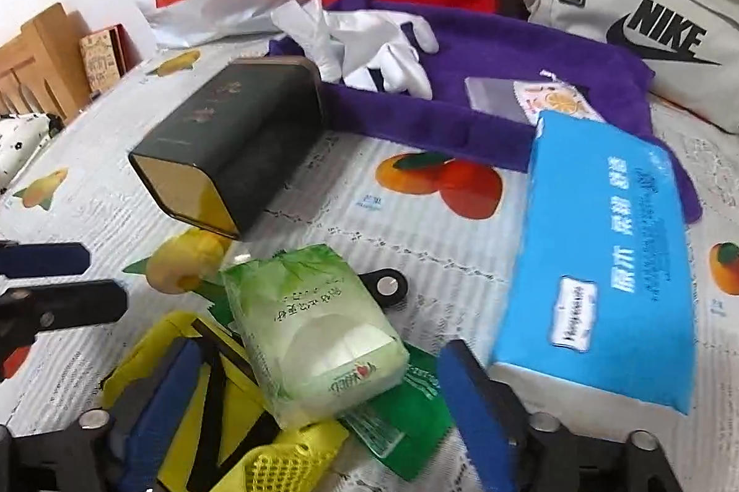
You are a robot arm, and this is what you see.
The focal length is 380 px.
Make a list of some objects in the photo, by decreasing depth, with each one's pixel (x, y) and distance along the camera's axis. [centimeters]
1. small clear plastic packet: [520, 101], 25.8 cm
2. dark metal tin box: [216, 162], 19.2 cm
3. green packet: [404, 426], 14.3 cm
4. green tissue pack: [318, 344], 13.1 cm
5. blue tissue pack: [600, 296], 10.8 cm

